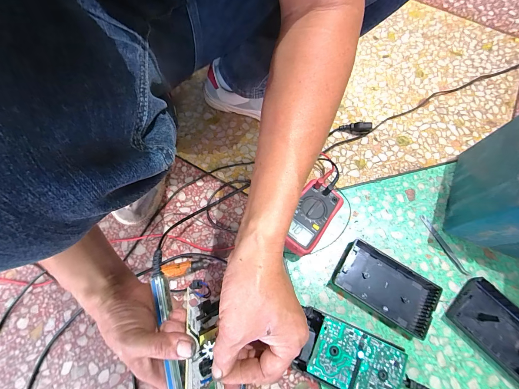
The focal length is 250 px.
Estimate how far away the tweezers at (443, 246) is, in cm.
44.1
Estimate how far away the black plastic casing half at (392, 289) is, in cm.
40.8
